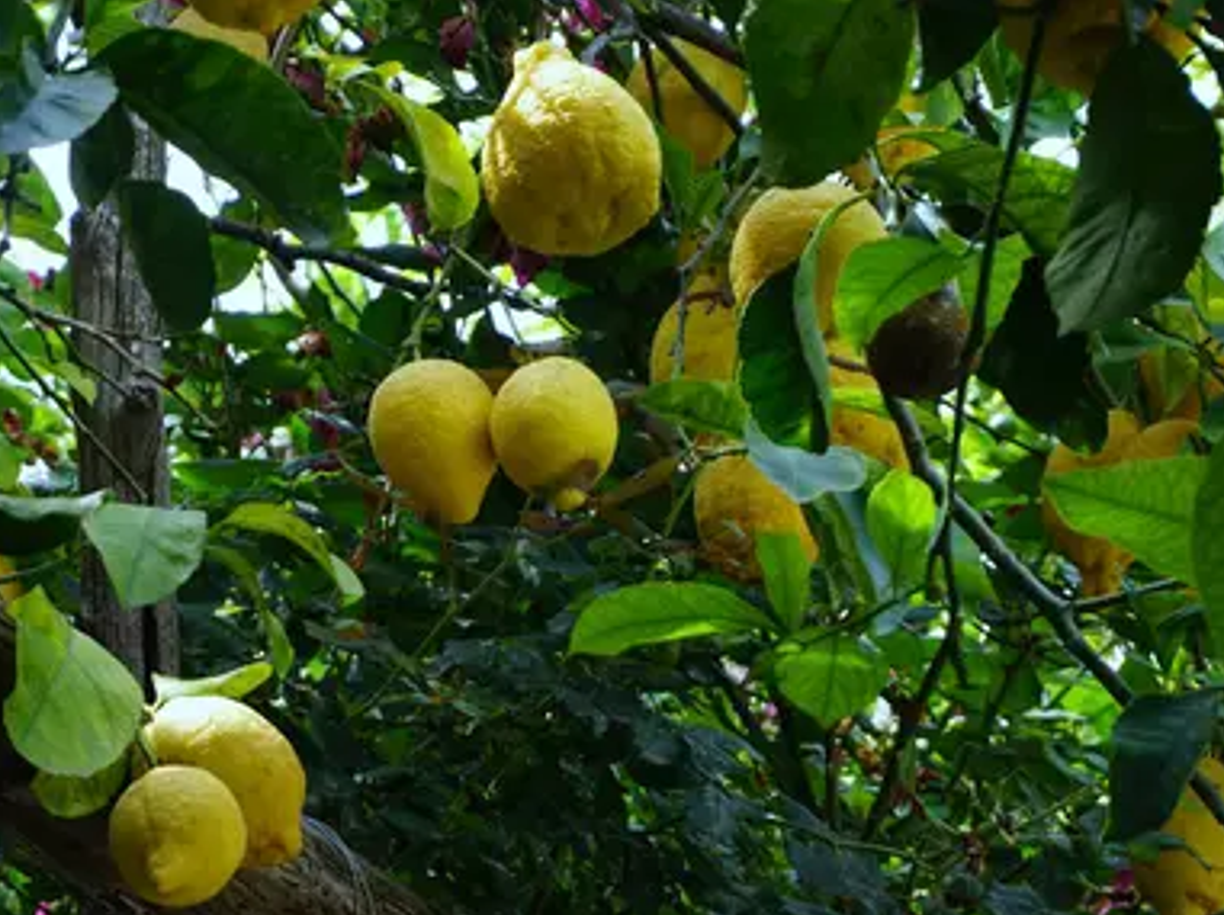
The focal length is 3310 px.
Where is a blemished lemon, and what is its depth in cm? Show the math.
Position in the image: (570, 158)
Endpoints: (541, 43), (592, 255)
Apparent size = √((592 - 541)² + (255 - 43)²) = 218 px
True size ≈ 11.3 cm
Distance from the camera = focal length · true size / apparent size = 3310 · 11.3 / 218 = 171.6 cm
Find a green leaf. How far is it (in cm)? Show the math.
Position in the image: (1135, 191)
Endpoints: (1097, 329), (1167, 52)
Apparent size = √((1167 - 1097)² + (329 - 52)²) = 286 px
True size ≈ 9.7 cm
Distance from the camera = focal length · true size / apparent size = 3310 · 9.7 / 286 = 112.3 cm
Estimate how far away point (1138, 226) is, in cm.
113.4
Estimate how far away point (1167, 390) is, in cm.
213.0
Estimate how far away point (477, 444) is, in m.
1.994
